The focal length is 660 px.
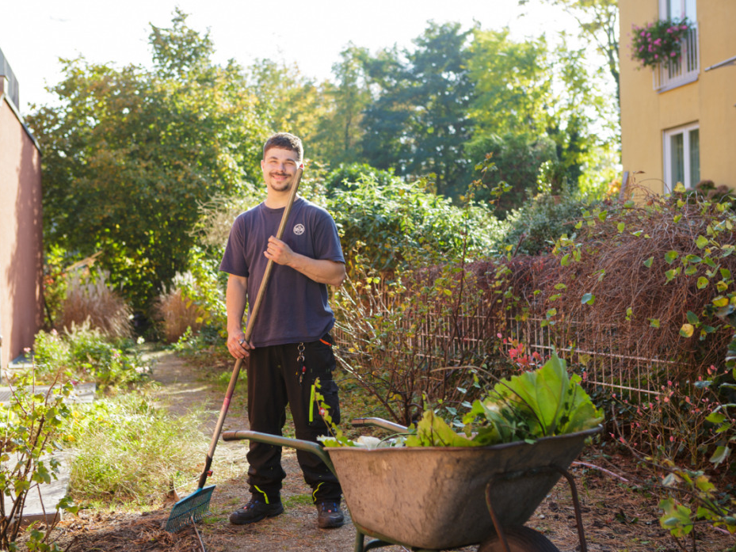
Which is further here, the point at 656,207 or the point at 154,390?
the point at 154,390

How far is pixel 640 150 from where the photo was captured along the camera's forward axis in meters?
11.5

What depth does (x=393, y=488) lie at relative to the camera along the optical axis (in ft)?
6.05

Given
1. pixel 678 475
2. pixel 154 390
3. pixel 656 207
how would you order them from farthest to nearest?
1. pixel 154 390
2. pixel 656 207
3. pixel 678 475

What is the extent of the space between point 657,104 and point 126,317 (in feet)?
31.1

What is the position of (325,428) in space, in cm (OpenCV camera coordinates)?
(-22, 80, 346)

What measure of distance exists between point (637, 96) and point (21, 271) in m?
10.5

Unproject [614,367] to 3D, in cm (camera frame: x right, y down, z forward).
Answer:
(159, 59, 421)

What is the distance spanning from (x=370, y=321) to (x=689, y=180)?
7.41 m

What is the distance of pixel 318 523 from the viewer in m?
3.41

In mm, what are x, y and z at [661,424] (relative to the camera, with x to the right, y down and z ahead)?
(1604, 815, 3576)

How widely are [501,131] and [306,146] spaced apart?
975 centimetres

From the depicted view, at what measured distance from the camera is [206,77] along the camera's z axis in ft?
50.2

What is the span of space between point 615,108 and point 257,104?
17.7 m

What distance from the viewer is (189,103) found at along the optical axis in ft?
46.6

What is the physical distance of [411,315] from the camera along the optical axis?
5.39 m

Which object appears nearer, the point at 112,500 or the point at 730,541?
the point at 730,541

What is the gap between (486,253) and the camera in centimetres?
693

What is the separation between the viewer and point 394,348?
5095mm

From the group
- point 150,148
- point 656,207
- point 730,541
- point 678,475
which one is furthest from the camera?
point 150,148

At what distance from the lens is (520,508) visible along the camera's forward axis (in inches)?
74.3

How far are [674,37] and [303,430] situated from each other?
9821 millimetres

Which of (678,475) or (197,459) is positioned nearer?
(678,475)
